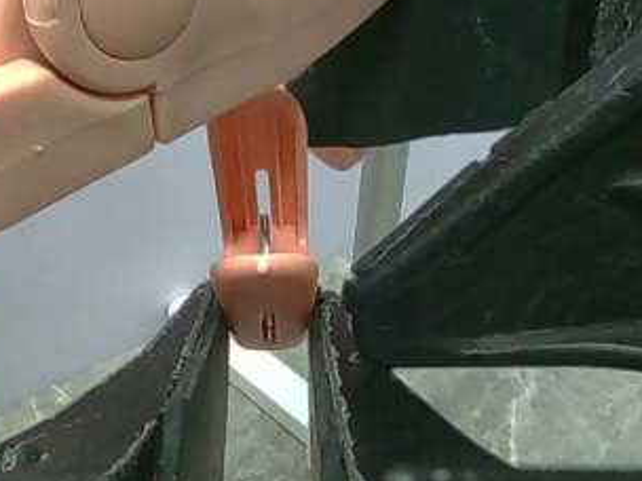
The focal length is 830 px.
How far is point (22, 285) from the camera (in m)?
0.553
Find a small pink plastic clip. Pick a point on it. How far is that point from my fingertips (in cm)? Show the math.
Where the fingertips would meet: at (272, 306), depth ≈ 14.9 cm
Small pink plastic clip: at (262, 277), depth ≈ 12.8 cm
Forward = object depth − fingertip depth = 12.8 − 14.9 = -2.1 cm
Right of the fingertips ≈ -0.1 cm
Down from the fingertips ≈ -0.7 cm
Total distance = √(forward² + right² + down²) = √((-2.1)² + (-0.1)² + (-0.7)²) = 2.2 cm
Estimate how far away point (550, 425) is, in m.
0.605
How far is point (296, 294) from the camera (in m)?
0.130
